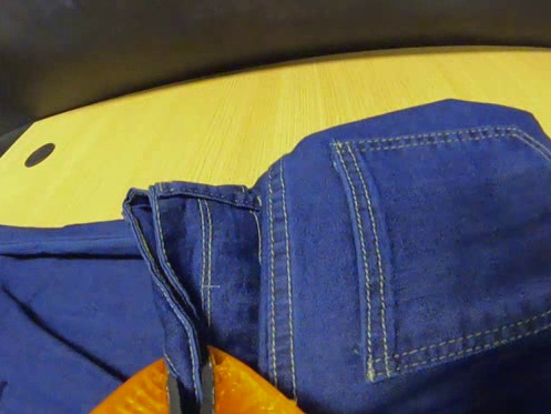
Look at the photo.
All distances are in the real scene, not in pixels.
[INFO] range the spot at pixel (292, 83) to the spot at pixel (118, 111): 23.5 cm
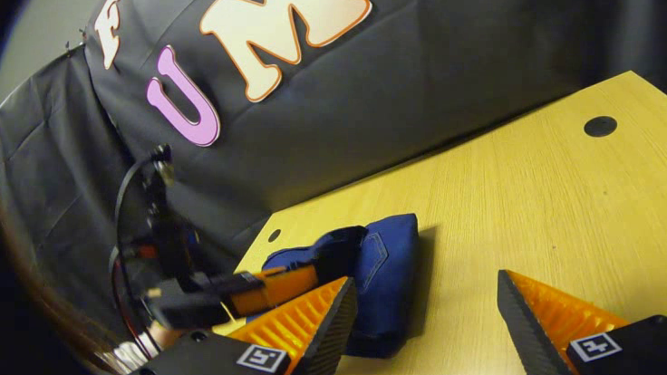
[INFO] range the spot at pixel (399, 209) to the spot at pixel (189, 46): 68.2 cm
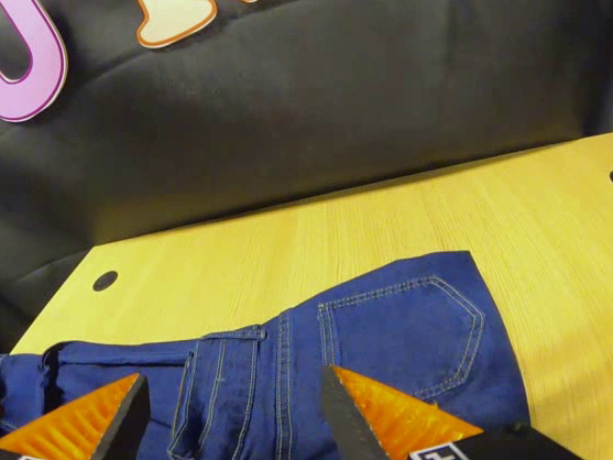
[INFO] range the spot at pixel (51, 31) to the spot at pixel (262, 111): 36.7 cm
